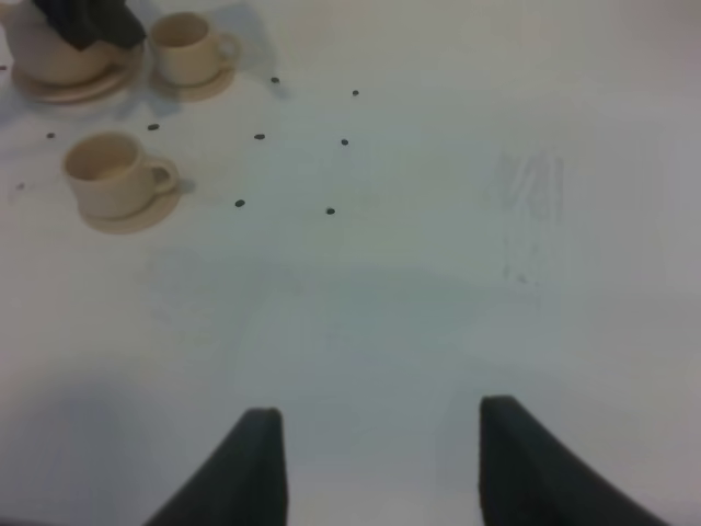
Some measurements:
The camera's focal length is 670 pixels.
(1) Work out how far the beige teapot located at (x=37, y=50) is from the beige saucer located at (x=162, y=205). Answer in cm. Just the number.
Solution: 15.0
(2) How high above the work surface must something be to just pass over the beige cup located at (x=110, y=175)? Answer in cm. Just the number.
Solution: 4.4
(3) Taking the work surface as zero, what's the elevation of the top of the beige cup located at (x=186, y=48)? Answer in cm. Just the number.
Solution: 4.3
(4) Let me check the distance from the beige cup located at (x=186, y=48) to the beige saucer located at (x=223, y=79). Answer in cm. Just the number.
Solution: 4.7
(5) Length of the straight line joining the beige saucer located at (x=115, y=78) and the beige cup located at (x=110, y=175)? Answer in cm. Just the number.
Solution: 11.7
